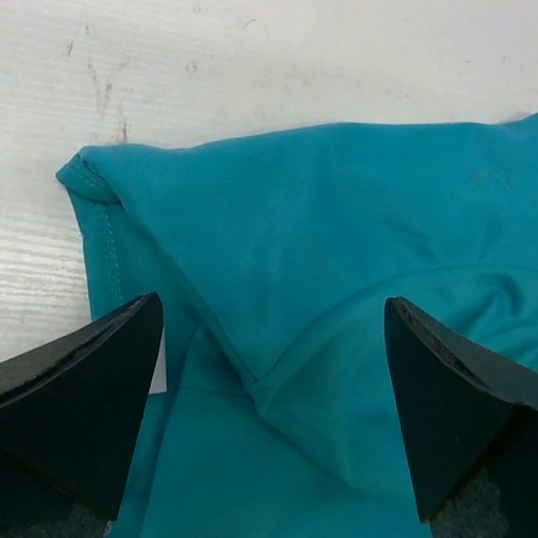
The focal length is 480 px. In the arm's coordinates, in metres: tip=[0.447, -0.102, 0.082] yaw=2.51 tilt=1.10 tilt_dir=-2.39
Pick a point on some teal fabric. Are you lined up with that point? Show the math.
Teal fabric: pixel (533, 231)
Where the gripper would land, going straight down: (243, 310)
Offset right in the picture ~ 0.163 m
Offset up in the picture ~ 0.047 m
Picture right, in the arm's axes = (cos(yaw), sin(yaw)) = (cos(2.51), sin(2.51)) = (-0.807, 0.590)
Picture up, in the arm's axes = (-sin(yaw), cos(yaw)) = (-0.590, -0.807)
Move = offset right * picture right + offset up * picture up = 0.163 * (-0.807, 0.590) + 0.047 * (-0.590, -0.807) = (-0.159, 0.058) m
Target = tip + move = (0.447, -0.102) + (-0.159, 0.058) = (0.288, -0.044) m
Length of the move = sqrt((-0.159)**2 + 0.058**2) = 0.169 m
Lined up (within 0.02 m)? 0.169 >= 0.02, so no
